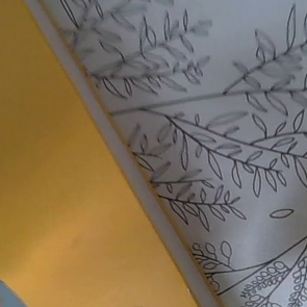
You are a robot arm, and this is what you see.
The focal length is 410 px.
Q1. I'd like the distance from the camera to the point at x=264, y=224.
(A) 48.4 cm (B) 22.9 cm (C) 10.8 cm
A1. C

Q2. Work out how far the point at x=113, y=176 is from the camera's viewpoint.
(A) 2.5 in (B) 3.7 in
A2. B

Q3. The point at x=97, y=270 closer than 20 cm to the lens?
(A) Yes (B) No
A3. A

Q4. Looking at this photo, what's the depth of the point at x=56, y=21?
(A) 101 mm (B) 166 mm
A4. A

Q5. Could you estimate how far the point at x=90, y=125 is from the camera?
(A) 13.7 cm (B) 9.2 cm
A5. B

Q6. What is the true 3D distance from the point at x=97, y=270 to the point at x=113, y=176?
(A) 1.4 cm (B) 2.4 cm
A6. B

